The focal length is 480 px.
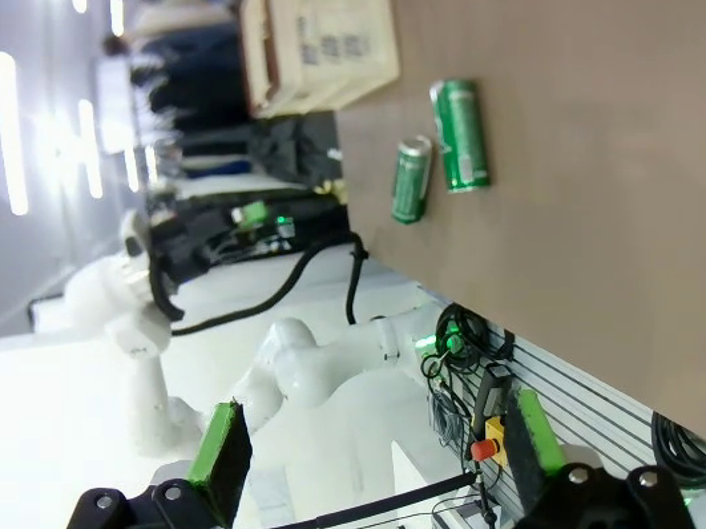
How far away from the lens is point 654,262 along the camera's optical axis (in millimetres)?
334

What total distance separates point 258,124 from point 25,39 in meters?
1.86

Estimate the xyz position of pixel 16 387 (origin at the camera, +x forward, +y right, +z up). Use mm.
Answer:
(1662, -1422, -521)

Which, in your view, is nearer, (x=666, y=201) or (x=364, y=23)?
(x=666, y=201)

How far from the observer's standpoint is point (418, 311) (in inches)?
39.53

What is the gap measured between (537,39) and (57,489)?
2406 millimetres

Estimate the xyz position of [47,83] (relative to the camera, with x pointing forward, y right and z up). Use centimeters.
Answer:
(240.2, -186.8, 109.3)

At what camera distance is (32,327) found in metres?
1.80

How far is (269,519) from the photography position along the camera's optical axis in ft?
6.41

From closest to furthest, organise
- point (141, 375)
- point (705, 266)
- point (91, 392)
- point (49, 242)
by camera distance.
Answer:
point (705, 266) < point (141, 375) < point (91, 392) < point (49, 242)

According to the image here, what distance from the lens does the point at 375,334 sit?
96.0 centimetres

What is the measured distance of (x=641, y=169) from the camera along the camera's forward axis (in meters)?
0.33

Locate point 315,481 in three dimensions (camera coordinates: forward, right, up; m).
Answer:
(1.958, -0.165, -0.943)

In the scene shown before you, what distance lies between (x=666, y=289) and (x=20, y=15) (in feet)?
10.36

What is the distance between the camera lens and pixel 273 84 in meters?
0.69

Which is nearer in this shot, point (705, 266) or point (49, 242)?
point (705, 266)

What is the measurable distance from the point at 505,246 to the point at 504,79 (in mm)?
191

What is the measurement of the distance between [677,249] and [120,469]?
214.9 cm

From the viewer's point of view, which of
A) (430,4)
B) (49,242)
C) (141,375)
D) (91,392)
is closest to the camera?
(430,4)

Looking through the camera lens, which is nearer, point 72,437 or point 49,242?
point 72,437

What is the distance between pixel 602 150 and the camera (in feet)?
1.21

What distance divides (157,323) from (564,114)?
61.5 centimetres

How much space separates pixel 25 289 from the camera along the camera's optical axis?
2.22m
